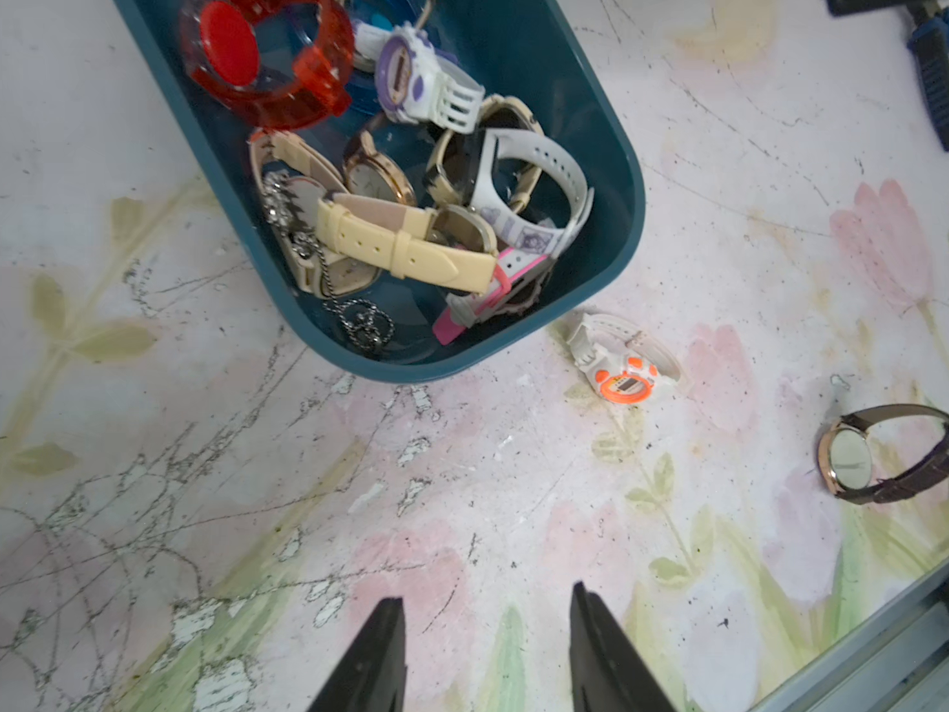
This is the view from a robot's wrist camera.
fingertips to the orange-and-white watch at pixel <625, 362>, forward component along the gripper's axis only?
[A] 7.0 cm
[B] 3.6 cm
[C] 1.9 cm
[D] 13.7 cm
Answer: [D]
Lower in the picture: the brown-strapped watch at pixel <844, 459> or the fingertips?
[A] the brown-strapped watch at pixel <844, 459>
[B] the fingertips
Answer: [B]
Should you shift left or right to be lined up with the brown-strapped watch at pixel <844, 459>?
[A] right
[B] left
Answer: [A]
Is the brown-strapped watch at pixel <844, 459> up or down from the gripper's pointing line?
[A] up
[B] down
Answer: [B]
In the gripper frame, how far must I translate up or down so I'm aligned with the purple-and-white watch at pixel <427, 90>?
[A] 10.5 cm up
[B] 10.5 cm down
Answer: [A]
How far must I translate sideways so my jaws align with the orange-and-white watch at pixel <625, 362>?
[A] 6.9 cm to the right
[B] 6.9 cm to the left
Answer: [A]
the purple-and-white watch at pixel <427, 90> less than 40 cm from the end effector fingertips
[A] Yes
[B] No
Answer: [A]
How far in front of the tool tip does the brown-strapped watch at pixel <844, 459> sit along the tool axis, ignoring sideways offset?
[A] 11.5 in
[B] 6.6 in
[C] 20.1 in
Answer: [B]
